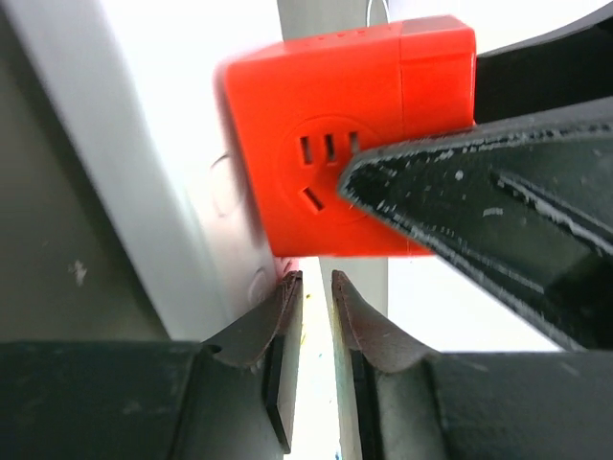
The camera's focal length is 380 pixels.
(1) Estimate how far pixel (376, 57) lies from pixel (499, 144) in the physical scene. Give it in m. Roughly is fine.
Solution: 0.03 meters
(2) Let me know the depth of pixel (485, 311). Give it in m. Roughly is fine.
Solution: 0.60 meters
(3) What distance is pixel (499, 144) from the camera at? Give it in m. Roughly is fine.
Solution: 0.08 meters
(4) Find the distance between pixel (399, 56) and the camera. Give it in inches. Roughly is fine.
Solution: 3 inches
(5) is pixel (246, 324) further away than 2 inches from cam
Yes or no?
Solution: yes
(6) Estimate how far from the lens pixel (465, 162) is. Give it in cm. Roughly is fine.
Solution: 8 centimeters
